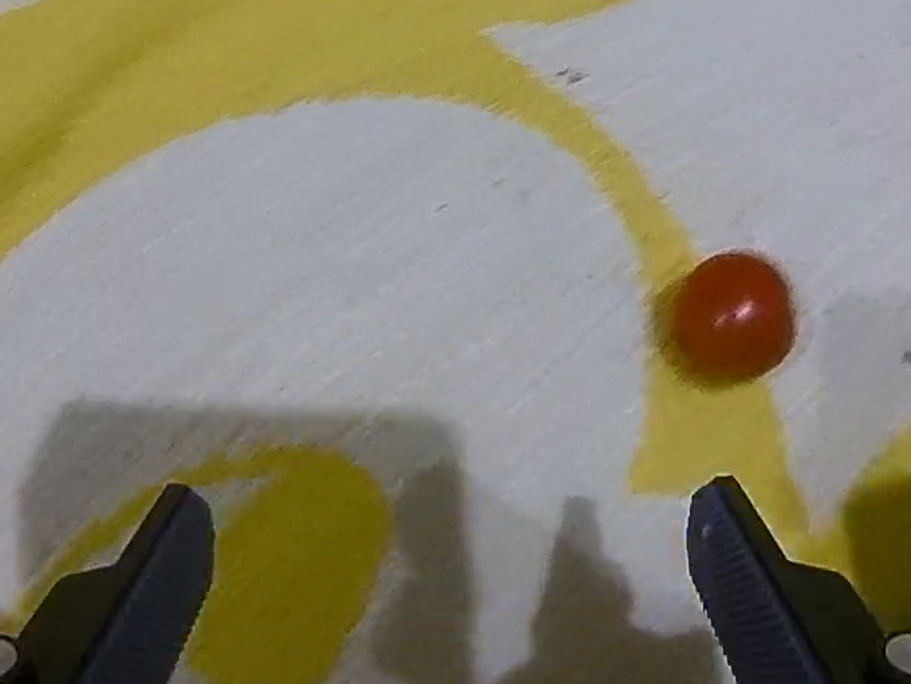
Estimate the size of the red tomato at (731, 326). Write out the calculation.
Real span ≈ 2.7 cm
Edges: (721, 254), (740, 379)
Span in the image = √((740 - 721)² + (379 - 254)²) = 126 px
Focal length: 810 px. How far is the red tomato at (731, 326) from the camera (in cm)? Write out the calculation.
Depth = focal length · real span / span in the image = 810 · 2.7 / 126 = 17.4 cm
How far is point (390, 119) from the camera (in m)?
0.193
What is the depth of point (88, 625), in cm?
8.1
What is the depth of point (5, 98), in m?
0.186
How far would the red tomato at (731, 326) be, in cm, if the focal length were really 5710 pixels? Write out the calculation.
Depth = focal length · real span / span in the image = 5710 · 2.7 / 126 = 122.4 cm
